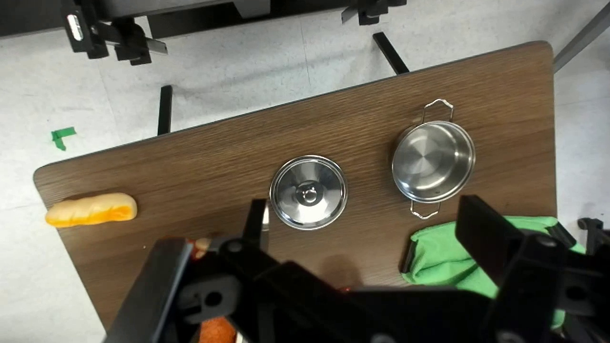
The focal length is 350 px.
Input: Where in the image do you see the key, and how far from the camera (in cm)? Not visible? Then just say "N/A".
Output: N/A
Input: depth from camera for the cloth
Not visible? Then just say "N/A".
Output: The depth of the cloth is 47.9 cm.
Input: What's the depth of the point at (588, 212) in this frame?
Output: In camera coordinates, the point at (588, 212) has a depth of 130.1 cm.
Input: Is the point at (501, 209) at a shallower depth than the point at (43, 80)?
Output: yes
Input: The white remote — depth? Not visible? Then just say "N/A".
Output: N/A
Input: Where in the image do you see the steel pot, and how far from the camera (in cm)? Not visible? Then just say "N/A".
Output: (433, 162), 44.6 cm
